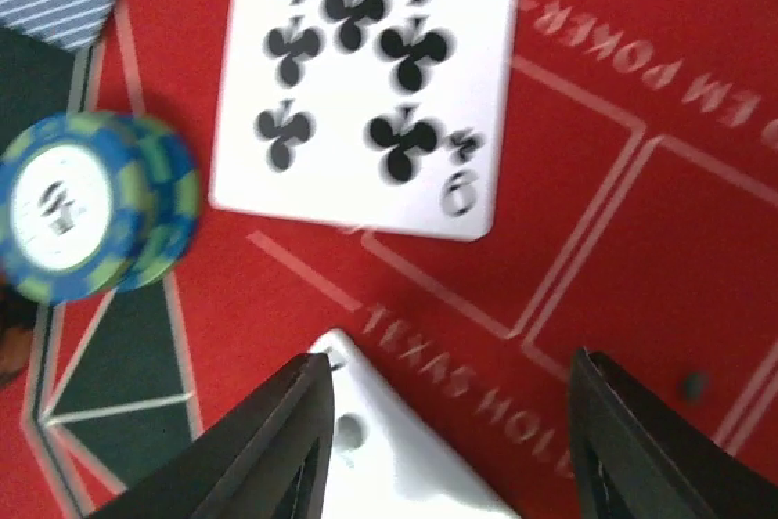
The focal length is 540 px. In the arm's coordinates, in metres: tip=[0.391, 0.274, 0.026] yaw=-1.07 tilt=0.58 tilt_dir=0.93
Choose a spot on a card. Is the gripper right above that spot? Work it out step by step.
Card: pixel (374, 3)
Where the gripper would land: (459, 373)
Error right in the image ≈ -0.017 m
Error up in the image ≈ 0.073 m
Image right, in the arm's axes = (cos(yaw), sin(yaw)) = (cos(-1.07), sin(-1.07)) = (0.480, -0.877)
Image up, in the arm's axes = (-sin(yaw), cos(yaw)) = (0.877, 0.480)
Move = error right * image right + error up * image up = -0.017 * (0.480, -0.877) + 0.073 * (0.877, 0.480) = (0.056, 0.050) m
Goal = tip + move = (0.391, 0.274) + (0.056, 0.050) = (0.447, 0.324) m
Distance to move = sqrt(0.056^2 + 0.050^2) = 0.075 m
Lined up (within 0.02 m)? 0.075 >= 0.02, so no
